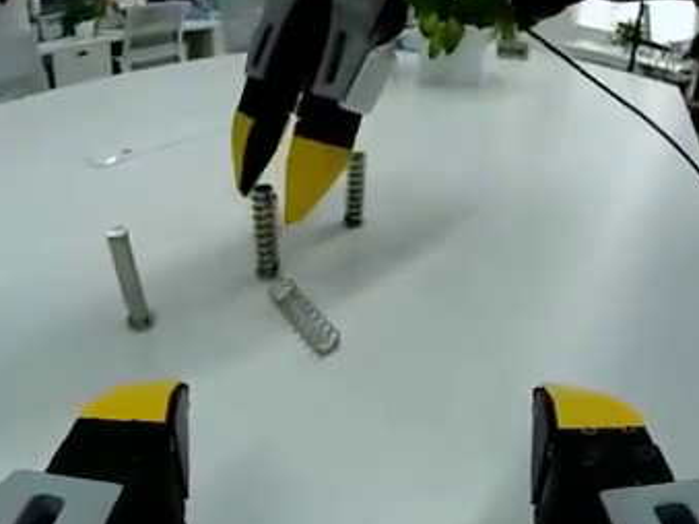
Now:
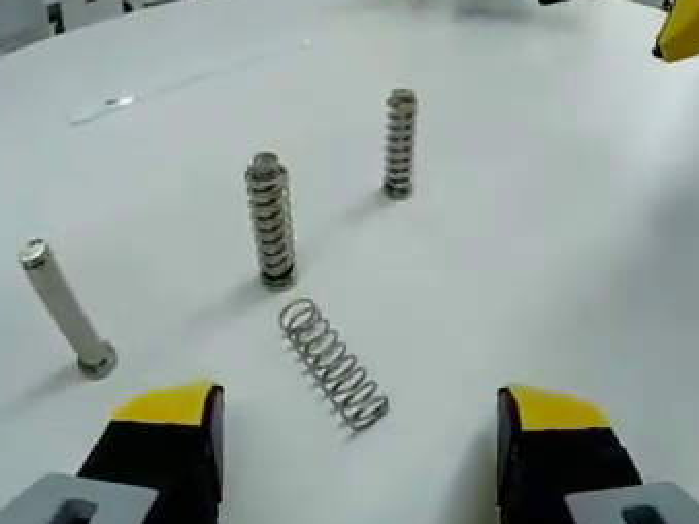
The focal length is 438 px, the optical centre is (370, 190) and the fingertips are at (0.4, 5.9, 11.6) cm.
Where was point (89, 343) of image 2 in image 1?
[139, 304]
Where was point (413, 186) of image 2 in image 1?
[365, 219]
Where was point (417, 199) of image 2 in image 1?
[371, 227]
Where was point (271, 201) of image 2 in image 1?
[267, 215]
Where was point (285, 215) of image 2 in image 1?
[275, 228]
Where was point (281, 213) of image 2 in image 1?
[273, 225]
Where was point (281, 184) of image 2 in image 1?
[274, 206]
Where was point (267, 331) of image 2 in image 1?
[261, 302]
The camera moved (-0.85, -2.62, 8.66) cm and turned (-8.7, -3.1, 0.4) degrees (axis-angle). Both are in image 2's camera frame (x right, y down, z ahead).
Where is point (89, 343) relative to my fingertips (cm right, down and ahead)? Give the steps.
In image 1: (139, 304)
Lens distortion: too large to triangulate
Depth by eye ≈ 12.5 cm
Right of the camera ≈ -9.9 cm
Down from the camera ≈ 5.4 cm
Offset = (right, down, depth) − fingertips = (-9.9, 5.4, 12.5) − (0.4, 5.9, 11.6) = (-10.3, -0.5, 0.9) cm
Between the fingers? no
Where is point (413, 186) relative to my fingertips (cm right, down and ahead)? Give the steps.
In image 1: (365, 219)
Lens distortion: small
Without the rotation = (365, 219) rotated by (8.7, 3.1, -0.4) degrees = (389, 152)
Shift in y = 152 − 186 = -34 px
Pixels from centre = 152 − 190 = -38 px
Depth = (focal length × move down − pixels from centre × move ahead) / shift = (438 × (-2.62) − (-38) × 8.66) / (-34) = (-1147.56 − (-329.08)) / (-34) = -818.48 / (-34) = 24.1 cm
Right of the camera = (x − centre x) × depth / focal length = (413 − 370) × 24.1 / 438 = 2.4 cm
Down from the camera = (y − centre y) × depth / focal length = (186 − 190) × 24.1 / 438 = -0.2 cm
Offset = (right, down, depth) − fingertips = (2.4, -0.2, 24.1) − (0.4, 5.9, 11.6) = (2.0, -6.1, 12.5) cm
Between the fingers? no
